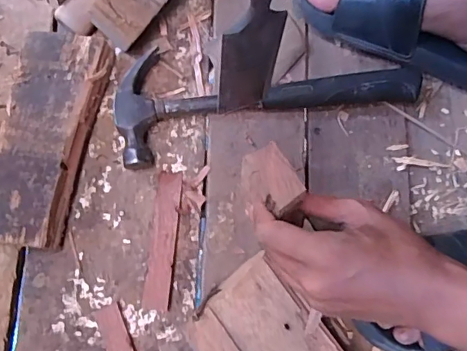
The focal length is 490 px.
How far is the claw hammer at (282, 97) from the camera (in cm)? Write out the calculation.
Opposite edges: (122, 151), (421, 77)
Real size across the view ≈ 32.9 cm
Size in the image = √((421 − 122)² + (151 − 77)²) = 308 px
Depth = focal length × real size ÷ size in the image = 490 × 32.9 ÷ 308 = 52.3 cm
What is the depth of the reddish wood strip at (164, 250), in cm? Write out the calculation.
Opposite edges: (172, 173), (154, 309)
Real size across the view ≈ 13.7 cm
Size in the image = √((172 − 154)² + (309 − 173)²) = 137 px
Depth = focal length × real size ÷ size in the image = 490 × 13.7 ÷ 137 = 49.0 cm
